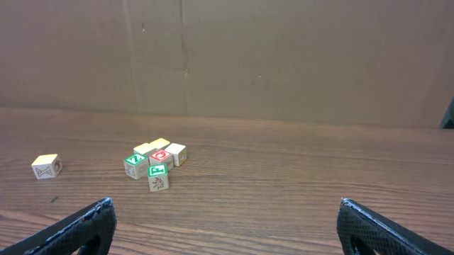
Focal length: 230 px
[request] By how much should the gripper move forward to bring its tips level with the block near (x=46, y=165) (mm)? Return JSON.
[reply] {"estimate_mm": 252}
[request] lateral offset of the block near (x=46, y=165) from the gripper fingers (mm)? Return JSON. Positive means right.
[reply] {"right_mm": -307}
